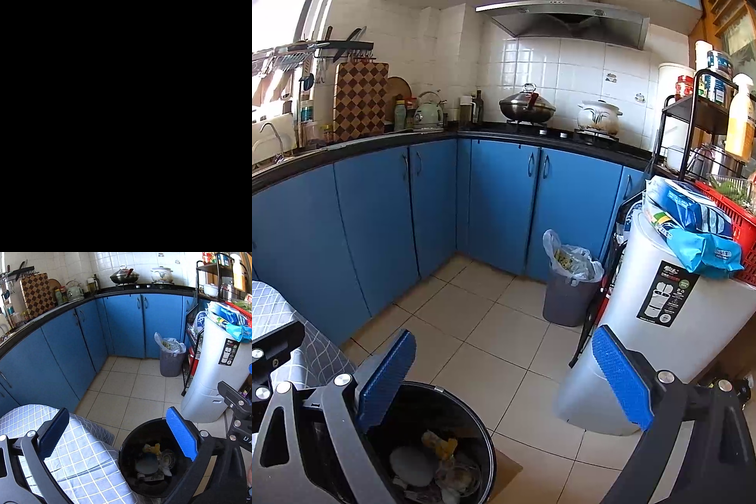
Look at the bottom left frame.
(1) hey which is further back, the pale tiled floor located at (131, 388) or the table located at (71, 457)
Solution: pale tiled floor
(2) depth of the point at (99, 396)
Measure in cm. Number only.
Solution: 107.3
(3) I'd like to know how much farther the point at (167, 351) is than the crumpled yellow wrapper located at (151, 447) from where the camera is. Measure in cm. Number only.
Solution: 52.4
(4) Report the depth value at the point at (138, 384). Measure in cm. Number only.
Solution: 113.4
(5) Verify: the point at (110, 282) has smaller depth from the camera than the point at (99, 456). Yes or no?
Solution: no
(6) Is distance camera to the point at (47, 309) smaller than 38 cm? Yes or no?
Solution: no
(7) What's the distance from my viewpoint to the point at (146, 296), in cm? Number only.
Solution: 87.7
